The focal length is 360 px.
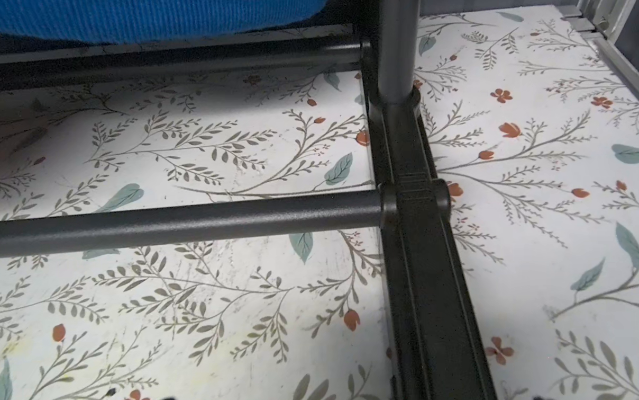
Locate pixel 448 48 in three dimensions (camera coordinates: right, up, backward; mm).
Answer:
(124, 134, -332)

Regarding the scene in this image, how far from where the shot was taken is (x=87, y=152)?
29.2 centimetres

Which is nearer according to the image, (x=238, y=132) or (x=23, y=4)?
(x=23, y=4)

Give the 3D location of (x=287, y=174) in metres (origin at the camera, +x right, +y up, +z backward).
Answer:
(-0.021, 0.016, -0.255)

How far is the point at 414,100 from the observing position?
0.22 metres

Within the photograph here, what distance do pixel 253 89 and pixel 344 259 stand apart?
0.18 meters

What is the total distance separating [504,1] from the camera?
0.39 metres

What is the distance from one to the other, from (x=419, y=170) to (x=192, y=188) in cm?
15.5

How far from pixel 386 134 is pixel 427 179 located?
4.3 cm

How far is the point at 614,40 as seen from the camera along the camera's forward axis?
370 mm

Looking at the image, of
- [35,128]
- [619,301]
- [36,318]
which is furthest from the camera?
[35,128]

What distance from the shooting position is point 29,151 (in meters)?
0.30

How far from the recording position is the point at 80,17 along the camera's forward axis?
145 millimetres

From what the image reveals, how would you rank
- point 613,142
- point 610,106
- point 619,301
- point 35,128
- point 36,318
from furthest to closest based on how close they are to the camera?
1. point 35,128
2. point 610,106
3. point 613,142
4. point 36,318
5. point 619,301

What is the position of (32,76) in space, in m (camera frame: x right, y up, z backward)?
(-0.236, 0.095, -0.333)

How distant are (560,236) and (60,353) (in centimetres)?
27.6

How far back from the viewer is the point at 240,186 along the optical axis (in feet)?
0.82

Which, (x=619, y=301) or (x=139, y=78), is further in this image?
(x=139, y=78)

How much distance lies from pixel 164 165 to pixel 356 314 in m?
0.18

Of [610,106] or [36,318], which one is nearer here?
[36,318]

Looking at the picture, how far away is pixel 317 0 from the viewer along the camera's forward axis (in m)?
0.18

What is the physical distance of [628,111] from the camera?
0.25 meters

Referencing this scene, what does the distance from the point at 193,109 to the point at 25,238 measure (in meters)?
0.14
